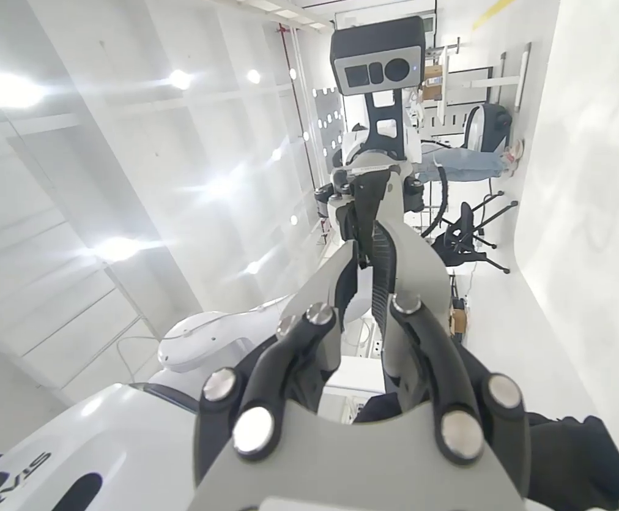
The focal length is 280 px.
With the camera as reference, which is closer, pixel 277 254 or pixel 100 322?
pixel 100 322

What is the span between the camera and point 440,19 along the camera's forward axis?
188.07 inches

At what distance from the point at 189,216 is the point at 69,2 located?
2.80 m

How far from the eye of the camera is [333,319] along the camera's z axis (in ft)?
0.28

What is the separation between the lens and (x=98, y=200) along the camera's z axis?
427.8 centimetres

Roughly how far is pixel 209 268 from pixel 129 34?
11.430 ft

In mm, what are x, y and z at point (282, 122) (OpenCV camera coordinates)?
(-517, -2875, 5867)

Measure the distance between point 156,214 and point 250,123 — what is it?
7.818ft

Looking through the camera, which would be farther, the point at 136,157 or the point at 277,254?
the point at 277,254

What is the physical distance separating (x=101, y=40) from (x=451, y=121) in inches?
181.39

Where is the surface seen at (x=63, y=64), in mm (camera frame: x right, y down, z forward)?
(-2878, -2311, 3750)

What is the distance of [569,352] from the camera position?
24.8 cm

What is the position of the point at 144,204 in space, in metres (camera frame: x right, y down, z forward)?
(-2.204, -0.734, 4.239)

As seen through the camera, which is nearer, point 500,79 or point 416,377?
point 416,377

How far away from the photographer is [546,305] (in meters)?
0.29

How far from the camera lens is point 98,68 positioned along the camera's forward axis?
3935 millimetres

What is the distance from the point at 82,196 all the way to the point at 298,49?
202.84 inches

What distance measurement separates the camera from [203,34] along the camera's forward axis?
4.72 meters

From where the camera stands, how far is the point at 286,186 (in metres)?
6.15

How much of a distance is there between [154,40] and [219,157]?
1.74 m

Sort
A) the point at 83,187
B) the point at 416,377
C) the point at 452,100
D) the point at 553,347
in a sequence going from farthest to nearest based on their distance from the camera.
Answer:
the point at 83,187 > the point at 452,100 > the point at 553,347 > the point at 416,377

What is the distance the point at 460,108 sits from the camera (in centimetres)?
288.9

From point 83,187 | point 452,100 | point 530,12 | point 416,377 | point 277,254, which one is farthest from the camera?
point 277,254
